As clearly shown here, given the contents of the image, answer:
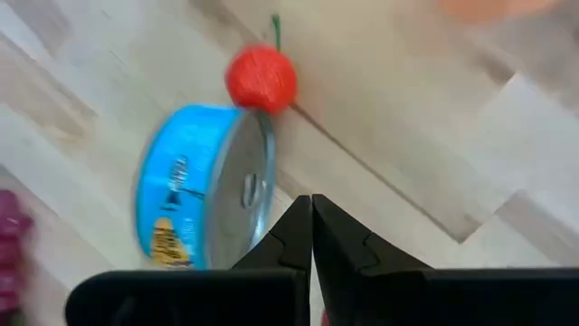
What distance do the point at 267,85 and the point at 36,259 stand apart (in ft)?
0.795

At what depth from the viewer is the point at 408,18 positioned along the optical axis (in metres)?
0.158

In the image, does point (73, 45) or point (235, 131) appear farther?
point (73, 45)

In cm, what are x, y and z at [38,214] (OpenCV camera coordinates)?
(-19.6, 4.1, 22.8)

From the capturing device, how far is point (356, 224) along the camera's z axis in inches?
3.21

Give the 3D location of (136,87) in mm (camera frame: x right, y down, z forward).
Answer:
(-102, -50, 196)

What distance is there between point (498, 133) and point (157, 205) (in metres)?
0.171

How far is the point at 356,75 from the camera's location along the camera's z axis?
0.549 feet

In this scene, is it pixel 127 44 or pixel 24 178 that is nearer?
pixel 127 44

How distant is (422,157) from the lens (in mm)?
166

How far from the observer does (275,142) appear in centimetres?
18.1

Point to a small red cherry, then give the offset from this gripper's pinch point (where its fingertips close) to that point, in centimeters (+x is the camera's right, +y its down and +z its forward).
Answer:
(261, 78), offset (-2.4, -5.9, 3.5)

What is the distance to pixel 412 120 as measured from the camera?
0.540ft

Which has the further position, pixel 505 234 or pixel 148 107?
pixel 148 107

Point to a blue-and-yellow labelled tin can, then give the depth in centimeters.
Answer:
(204, 186), 10.5 centimeters

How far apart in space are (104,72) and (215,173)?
15.0 centimetres

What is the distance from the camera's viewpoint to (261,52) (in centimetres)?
14.5

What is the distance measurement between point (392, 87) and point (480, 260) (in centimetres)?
11.1

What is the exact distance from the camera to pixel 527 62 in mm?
149
